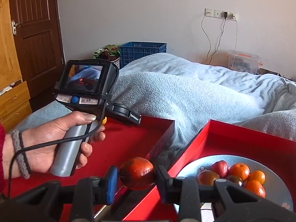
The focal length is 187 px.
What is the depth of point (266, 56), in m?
1.543
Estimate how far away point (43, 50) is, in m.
2.133
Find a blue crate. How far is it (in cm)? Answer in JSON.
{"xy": [142, 50], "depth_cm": 181.3}
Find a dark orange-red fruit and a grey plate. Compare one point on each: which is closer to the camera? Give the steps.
Dark orange-red fruit: pixel (137, 176), depth ≈ 12.7 cm
Grey plate: pixel (280, 191), depth ≈ 22.6 cm
Depths: 12.7 < 22.6
Answer: dark orange-red fruit
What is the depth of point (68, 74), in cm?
28.1
